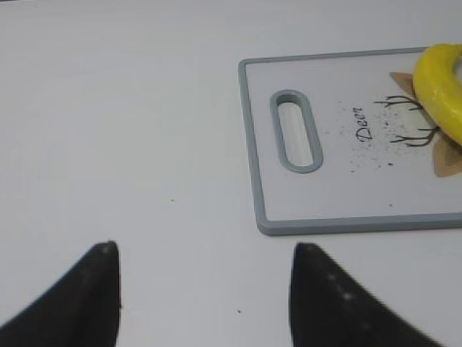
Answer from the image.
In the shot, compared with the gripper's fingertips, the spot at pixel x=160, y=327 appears lower.
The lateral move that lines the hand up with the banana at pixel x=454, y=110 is 22.6 centimeters right.
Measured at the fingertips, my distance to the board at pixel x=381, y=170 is 35.0 centimeters.
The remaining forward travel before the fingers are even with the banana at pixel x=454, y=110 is 31.7 centimeters.
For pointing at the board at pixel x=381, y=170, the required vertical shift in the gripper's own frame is down.
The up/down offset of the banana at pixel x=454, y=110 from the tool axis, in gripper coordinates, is 4.6 centimeters down.
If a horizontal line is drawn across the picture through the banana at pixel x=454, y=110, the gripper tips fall below it.
